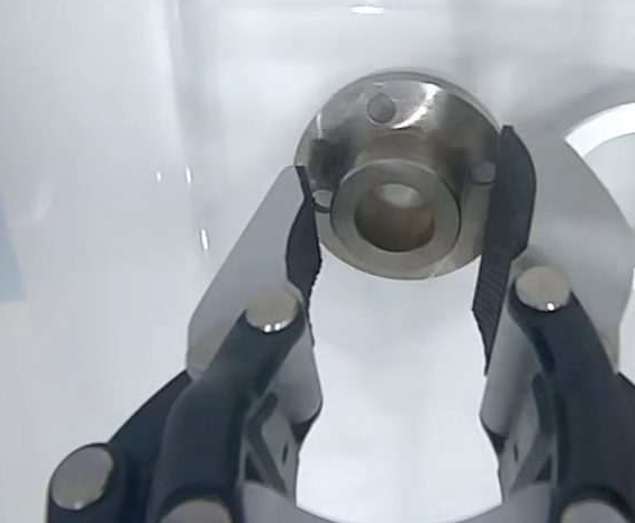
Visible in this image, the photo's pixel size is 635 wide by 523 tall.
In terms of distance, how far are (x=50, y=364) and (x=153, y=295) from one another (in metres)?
0.054

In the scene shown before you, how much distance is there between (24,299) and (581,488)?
0.592ft

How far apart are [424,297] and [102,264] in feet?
0.319

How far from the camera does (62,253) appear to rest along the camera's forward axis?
0.596ft

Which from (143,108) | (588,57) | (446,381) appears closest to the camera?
(588,57)

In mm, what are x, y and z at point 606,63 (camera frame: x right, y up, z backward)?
(66, 43, -109)

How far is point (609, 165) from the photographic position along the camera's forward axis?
0.402ft

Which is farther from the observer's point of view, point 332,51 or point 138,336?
point 138,336

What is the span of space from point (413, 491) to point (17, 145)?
0.179 m

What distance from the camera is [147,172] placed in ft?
0.519

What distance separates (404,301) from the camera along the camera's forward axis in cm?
16.9

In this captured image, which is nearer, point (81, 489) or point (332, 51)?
point (81, 489)

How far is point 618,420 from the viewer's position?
69mm

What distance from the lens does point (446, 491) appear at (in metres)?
0.220

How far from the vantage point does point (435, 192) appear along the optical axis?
0.115 m

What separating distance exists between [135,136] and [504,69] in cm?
9.8

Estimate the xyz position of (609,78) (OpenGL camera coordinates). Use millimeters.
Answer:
(67, 41, -111)

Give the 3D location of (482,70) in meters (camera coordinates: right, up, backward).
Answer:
(0.038, 0.043, -0.118)

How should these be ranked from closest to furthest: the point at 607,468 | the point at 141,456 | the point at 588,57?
the point at 607,468 < the point at 141,456 < the point at 588,57

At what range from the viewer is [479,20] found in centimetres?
11.1

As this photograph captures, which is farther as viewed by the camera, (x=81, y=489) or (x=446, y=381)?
(x=446, y=381)

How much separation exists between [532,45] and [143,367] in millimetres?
163

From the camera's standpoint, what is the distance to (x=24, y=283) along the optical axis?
0.192 m
